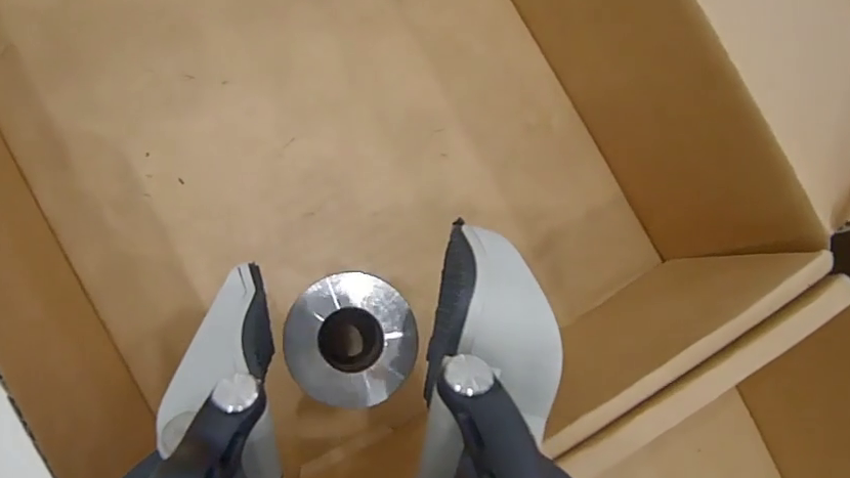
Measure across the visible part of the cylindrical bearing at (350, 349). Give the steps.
Physical span ~ 3.6 cm
Edge pixels: (350, 271), (350, 407)
Span in the image = 407 - 271 = 136 px
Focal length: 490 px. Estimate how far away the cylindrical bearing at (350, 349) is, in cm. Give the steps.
Distance = focal length * physical span / span in the image = 490 * 3.6 / 136 = 13.0 cm
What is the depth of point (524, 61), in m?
0.193
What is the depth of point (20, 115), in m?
0.179
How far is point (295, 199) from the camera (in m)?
0.184
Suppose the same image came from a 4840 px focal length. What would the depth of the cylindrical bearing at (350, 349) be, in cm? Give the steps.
Distance = focal length * physical span / span in the image = 4840 * 3.6 / 136 = 128.1 cm
